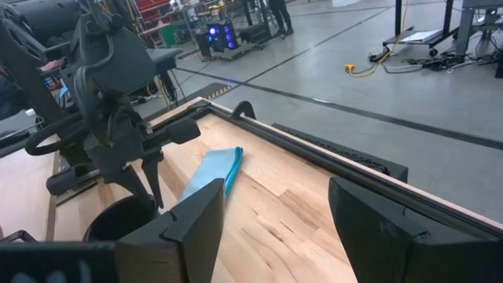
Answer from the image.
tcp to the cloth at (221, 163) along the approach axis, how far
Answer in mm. ~382 mm
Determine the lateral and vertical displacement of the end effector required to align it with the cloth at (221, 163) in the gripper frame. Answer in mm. left by 75 mm and down by 169 mm
